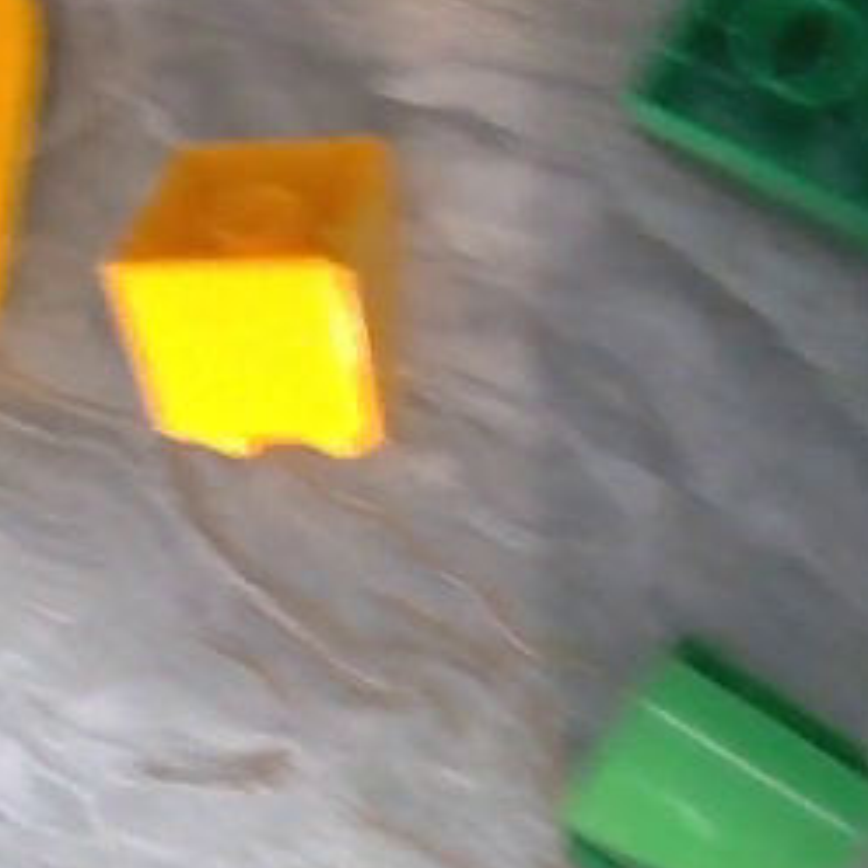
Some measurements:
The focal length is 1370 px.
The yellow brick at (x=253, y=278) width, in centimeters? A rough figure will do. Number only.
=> 4
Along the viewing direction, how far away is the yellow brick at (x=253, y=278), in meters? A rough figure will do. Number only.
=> 0.17
